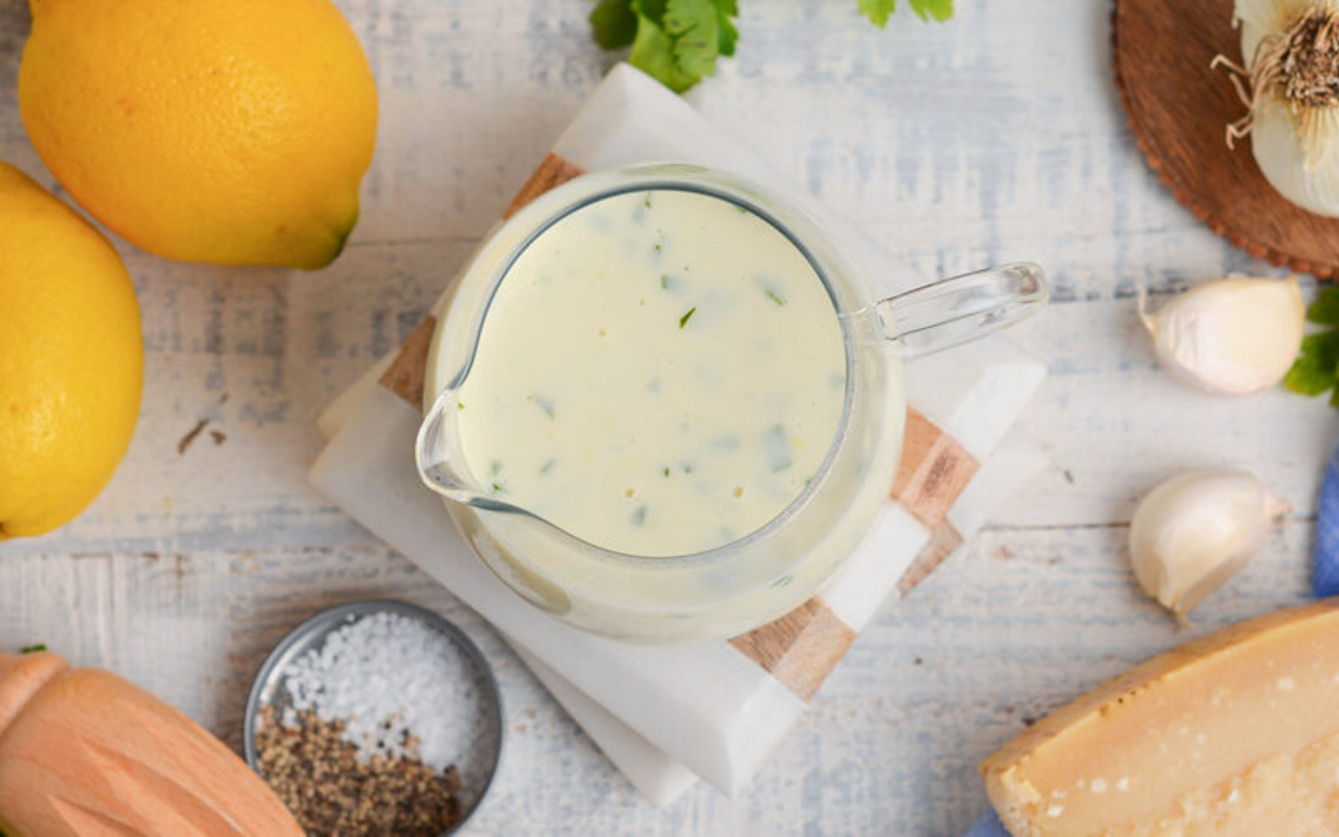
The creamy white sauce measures 7.4 cm across.
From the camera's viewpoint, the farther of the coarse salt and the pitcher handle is the coarse salt.
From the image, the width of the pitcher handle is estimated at 1.2 cm.
